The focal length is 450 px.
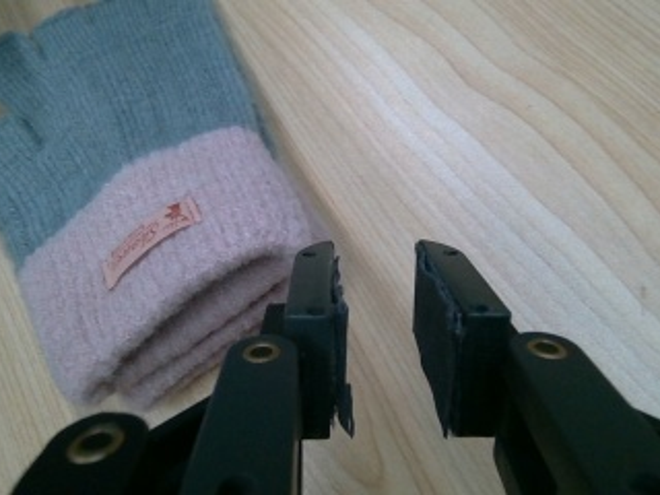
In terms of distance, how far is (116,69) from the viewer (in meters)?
0.18

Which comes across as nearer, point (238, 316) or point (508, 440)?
point (508, 440)

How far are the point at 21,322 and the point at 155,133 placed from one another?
0.270 ft

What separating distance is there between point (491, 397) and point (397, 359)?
7.0 cm

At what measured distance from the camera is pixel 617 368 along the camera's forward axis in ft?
0.45

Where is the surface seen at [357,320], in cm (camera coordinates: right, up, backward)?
(0.9, -2.4, -14.8)

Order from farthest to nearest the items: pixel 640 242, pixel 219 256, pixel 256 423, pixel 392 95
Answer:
pixel 392 95, pixel 640 242, pixel 219 256, pixel 256 423

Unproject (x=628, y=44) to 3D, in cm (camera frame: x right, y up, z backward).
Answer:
(11.7, 8.0, -17.3)

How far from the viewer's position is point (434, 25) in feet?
0.60

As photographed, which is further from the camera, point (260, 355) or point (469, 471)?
point (469, 471)

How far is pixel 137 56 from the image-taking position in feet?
0.60

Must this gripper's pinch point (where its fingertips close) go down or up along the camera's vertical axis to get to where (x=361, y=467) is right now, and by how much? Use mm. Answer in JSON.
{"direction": "down", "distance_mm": 59}

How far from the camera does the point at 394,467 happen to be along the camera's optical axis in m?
0.13

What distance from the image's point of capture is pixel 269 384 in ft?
0.20

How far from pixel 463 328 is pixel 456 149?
108 mm

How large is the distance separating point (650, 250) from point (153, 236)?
0.517 ft

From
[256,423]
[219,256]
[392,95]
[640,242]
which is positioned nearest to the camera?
[256,423]

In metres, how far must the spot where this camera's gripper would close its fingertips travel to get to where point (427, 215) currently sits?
0.05

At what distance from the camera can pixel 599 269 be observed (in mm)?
146

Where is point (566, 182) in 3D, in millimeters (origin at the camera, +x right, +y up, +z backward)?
(84, 23, -157)

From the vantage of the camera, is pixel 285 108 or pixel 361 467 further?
pixel 285 108

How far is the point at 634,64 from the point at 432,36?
7.8 cm

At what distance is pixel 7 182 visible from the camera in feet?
0.55

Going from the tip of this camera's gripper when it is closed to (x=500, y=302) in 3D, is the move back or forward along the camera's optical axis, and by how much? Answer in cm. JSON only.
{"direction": "back", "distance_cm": 3.7}

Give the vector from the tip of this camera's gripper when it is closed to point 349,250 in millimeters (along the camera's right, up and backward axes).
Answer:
(-4, 5, -44)

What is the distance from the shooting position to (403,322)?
5.76 inches
